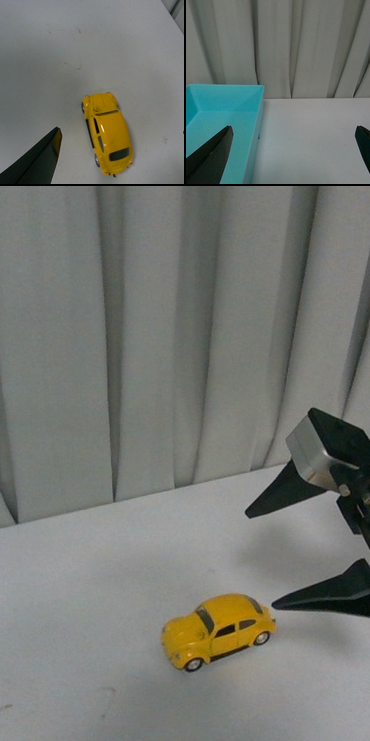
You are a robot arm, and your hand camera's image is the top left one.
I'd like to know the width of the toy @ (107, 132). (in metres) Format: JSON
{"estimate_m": 0.049}
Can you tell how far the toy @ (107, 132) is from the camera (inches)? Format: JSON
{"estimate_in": 6.8}
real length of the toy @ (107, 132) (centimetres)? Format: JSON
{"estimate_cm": 10.2}
